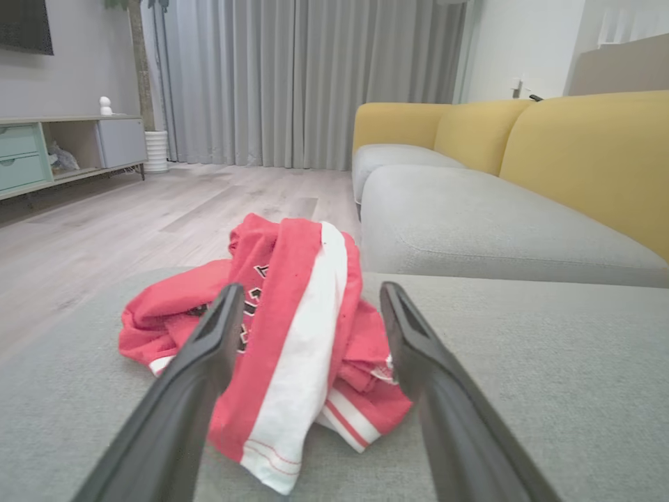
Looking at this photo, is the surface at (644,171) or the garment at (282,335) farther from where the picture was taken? the surface at (644,171)
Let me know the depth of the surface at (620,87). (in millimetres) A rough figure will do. 1356 mm
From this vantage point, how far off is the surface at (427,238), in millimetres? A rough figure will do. 700 mm
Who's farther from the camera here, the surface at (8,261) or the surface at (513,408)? the surface at (8,261)
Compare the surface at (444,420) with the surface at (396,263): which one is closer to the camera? the surface at (444,420)
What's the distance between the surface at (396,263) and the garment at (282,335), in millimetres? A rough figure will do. 526 mm
